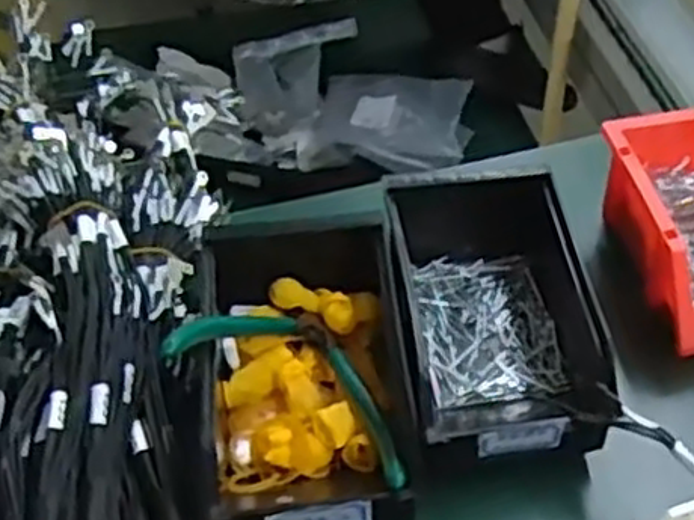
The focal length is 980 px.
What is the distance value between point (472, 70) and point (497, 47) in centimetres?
6.4

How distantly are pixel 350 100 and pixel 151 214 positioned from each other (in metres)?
1.09

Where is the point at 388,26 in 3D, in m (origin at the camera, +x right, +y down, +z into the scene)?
(0.091, -0.511, 2.135)

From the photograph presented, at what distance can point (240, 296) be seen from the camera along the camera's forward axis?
0.59 metres

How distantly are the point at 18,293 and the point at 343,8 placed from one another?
1.75 metres

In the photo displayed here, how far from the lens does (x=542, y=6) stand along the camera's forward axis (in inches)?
64.72

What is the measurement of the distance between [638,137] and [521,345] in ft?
0.54

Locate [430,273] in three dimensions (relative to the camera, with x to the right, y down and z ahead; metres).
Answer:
(0.054, 0.009, 0.632)

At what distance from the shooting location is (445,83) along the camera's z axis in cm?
171.4

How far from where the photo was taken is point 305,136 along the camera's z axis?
1.68 metres

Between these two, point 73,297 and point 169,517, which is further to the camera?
point 73,297

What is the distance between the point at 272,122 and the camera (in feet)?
5.41

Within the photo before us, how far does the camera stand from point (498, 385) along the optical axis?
575 millimetres

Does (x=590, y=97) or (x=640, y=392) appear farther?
(x=590, y=97)

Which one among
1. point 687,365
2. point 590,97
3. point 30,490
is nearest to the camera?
point 30,490

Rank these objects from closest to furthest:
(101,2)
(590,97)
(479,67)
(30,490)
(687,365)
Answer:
(30,490) < (687,365) < (590,97) < (479,67) < (101,2)

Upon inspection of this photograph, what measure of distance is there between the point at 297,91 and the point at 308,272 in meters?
1.08

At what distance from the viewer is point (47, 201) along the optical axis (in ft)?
1.93

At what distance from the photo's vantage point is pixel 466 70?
189.6 cm

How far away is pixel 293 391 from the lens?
549 mm

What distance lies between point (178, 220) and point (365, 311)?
0.466ft

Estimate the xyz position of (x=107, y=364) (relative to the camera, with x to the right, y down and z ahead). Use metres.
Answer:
(-0.122, 0.053, 0.519)
